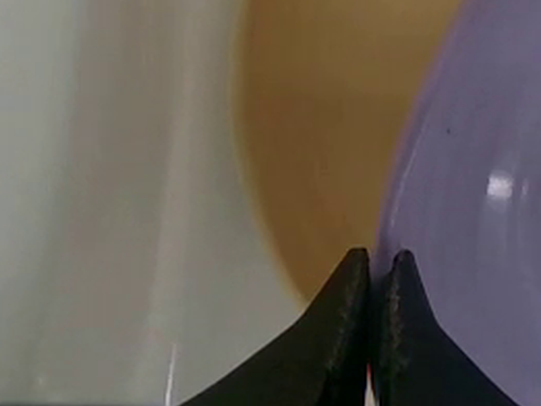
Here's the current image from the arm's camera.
Q: does the surface at (110, 168) exceed 50 cm in distance from the camera
A: No
Q: does the surface at (332, 392) exceed 20 cm in distance from the camera
A: No
Q: does the surface at (378, 253) exceed 8 cm in distance from the camera
A: Yes
Q: does the surface at (293, 299) exceed 10 cm in distance from the camera
A: Yes
Q: does the surface at (166, 148) exceed 9 cm in distance from the camera
A: Yes
